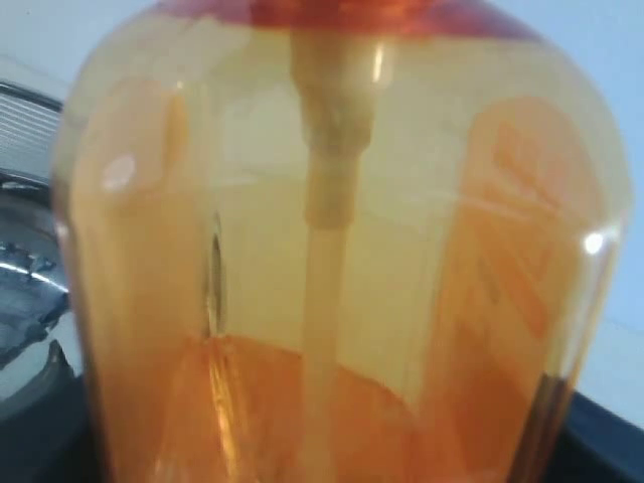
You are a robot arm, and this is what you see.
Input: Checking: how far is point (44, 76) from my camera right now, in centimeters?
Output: I'd say 40.5 cm.
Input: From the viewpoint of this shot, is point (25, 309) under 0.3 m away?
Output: yes
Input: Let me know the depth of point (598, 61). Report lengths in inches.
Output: About 13.4 in.
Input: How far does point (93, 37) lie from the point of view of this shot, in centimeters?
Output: It's 38.6 cm away.
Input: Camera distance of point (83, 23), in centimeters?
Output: About 38.0 cm from the camera.
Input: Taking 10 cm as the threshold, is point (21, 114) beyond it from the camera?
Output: yes
